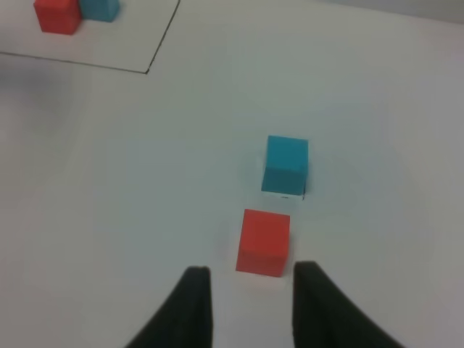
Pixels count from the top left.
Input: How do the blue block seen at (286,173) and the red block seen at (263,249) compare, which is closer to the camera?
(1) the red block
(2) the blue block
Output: (1) the red block
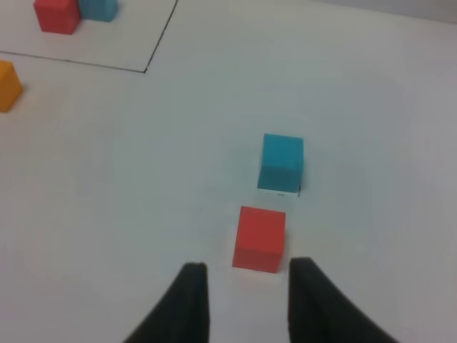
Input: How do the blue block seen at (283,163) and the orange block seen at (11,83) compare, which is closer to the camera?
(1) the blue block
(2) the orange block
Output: (1) the blue block
